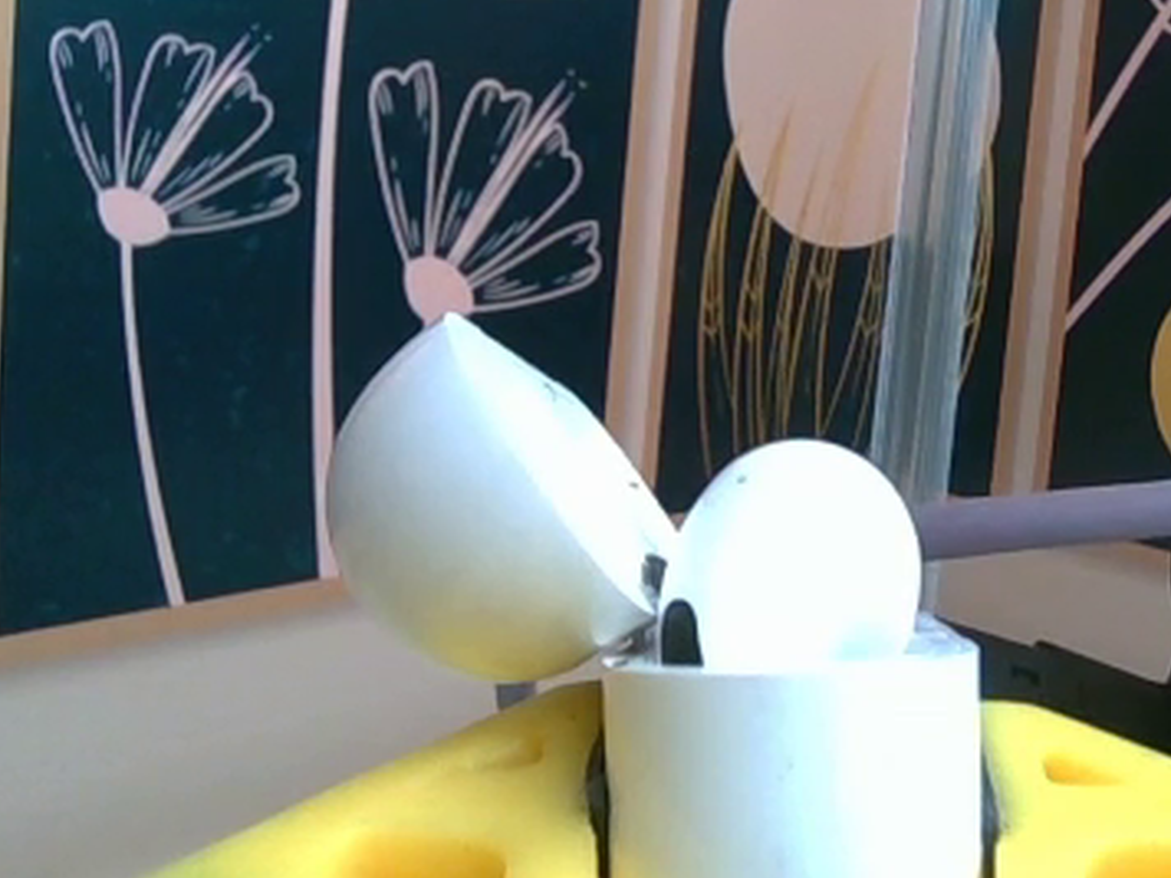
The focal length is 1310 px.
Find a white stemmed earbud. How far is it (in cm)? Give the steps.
Pixel: (794, 563)
Edge pixels: (669, 557), (919, 557)
Span in pixels = 919 − 669 = 250 px
True span ≈ 1.5 cm
Depth = focal length × true span ÷ span in pixels = 1310 × 1.5 ÷ 250 = 7.9 cm
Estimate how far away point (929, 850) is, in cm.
6.3
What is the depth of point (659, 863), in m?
0.065
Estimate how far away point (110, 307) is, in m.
0.514
